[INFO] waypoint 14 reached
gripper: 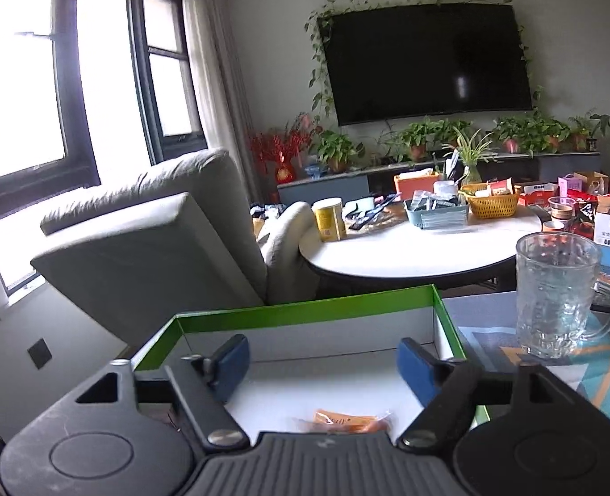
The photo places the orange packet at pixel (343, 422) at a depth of 23.9 cm.
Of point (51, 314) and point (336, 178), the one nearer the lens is point (51, 314).
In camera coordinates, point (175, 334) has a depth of 34.1 cm.
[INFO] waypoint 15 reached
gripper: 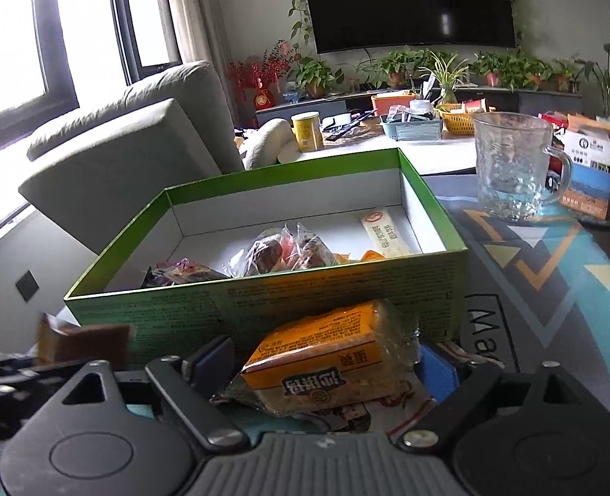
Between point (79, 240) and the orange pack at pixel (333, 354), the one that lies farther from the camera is point (79, 240).
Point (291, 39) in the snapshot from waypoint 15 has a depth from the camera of 222.4 cm.
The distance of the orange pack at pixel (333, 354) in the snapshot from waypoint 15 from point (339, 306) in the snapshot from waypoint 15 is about 5.5 cm.
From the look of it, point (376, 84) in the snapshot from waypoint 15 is 224.9 cm from the camera.
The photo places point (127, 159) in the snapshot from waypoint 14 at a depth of 163.7 cm.
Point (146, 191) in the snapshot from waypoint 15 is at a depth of 68.9 cm.
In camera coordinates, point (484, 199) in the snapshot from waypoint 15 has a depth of 31.3 cm.
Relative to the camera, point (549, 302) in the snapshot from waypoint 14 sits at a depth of 22.6 cm.
